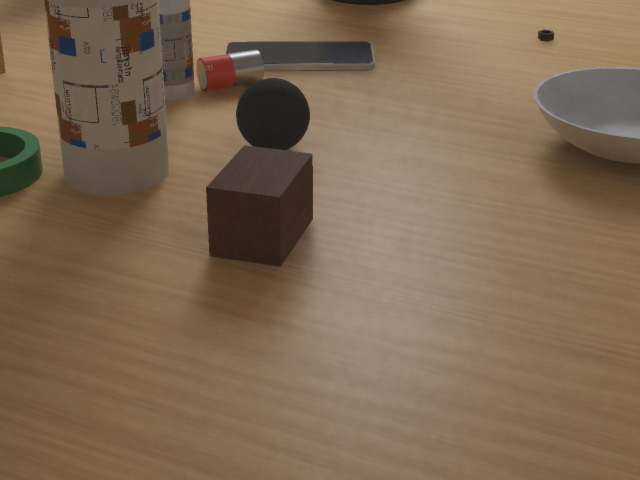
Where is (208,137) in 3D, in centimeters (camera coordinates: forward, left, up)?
(102.0, 10.1, 9.3)

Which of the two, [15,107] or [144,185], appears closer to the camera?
[144,185]

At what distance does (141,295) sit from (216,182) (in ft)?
0.322

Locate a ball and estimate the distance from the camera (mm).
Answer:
(273, 114), 949 mm

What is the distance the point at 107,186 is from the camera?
90.9cm

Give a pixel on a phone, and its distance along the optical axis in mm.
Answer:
(310,55), 1199 mm

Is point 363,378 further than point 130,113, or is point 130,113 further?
point 130,113

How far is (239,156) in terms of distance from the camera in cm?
84.4

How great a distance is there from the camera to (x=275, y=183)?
0.801 meters

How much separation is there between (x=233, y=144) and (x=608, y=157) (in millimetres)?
327

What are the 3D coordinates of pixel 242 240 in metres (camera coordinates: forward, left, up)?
(0.807, 0.056, 0.000)

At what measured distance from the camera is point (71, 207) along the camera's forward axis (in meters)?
0.892

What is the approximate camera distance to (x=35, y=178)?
934 millimetres

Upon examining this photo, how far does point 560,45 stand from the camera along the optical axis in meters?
1.257

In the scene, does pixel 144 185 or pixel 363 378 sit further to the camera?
pixel 144 185

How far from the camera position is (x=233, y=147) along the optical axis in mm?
1000

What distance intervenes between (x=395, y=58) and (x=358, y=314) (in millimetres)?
531

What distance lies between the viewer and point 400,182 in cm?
93.5

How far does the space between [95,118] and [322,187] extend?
0.627 ft
